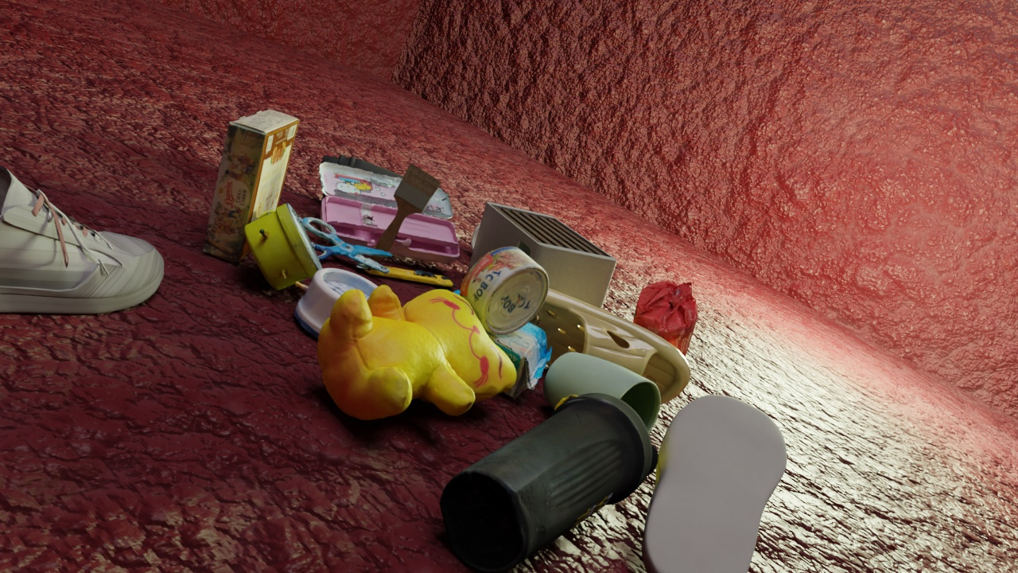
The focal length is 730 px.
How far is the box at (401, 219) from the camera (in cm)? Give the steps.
Edges: (321, 218), (448, 218)
True span ≈ 18.2 cm
Span in the image = 448 - 321 = 127 px
Distance from the camera = focal length · true span / span in the image = 730 · 18.2 / 127 = 104.6 cm
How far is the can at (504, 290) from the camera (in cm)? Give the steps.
Edges: (482, 324), (541, 266)
True span ≈ 8.5 cm
Span in the image = √((541 - 482)² + (324 - 266)²) = 83 px
Distance from the camera = focal length · true span / span in the image = 730 · 8.5 / 83 = 74.8 cm
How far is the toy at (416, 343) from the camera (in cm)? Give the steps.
Edges: (317, 360), (510, 360)
True span ≈ 17.2 cm
Span in the image = 510 - 317 = 193 px
Distance from the camera = focal length · true span / span in the image = 730 · 17.2 / 193 = 65.1 cm
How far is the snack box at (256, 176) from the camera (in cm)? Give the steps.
Edges: (267, 109), (229, 260)
True span ≈ 17.4 cm
Span in the image = √((267 - 229)² + (260 - 109)²) = 156 px
Distance from the camera = focal length · true span / span in the image = 730 · 17.4 / 156 = 81.4 cm
